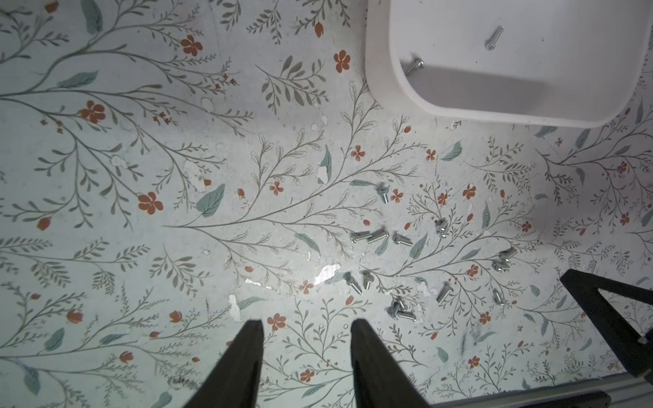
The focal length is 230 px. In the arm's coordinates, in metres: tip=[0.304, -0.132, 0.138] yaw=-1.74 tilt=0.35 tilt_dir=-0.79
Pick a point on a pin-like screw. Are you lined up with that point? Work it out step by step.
Pin-like screw: at (382, 191)
Going straight down, the gripper lands at: (283, 231)
Error right in the picture ≈ 0.096 m
Error up in the picture ≈ 0.036 m
Picture right, in the arm's axes = (cos(yaw), sin(yaw)) = (cos(-1.74), sin(-1.74)) = (-0.168, -0.986)
Picture up, in the arm's axes = (-sin(yaw), cos(yaw)) = (0.986, -0.168)
Move = error right × picture right + error up × picture up = 0.096 × (-0.168, -0.986) + 0.036 × (0.986, -0.168) = (0.019, -0.101) m
Target = tip + move = (0.304, -0.132) + (0.019, -0.101) = (0.323, -0.233) m
Distance to move = √(0.019² + (-0.101)²) = 0.103 m
Lined up (within 0.02 m)? 0.103 ≥ 0.02, so no
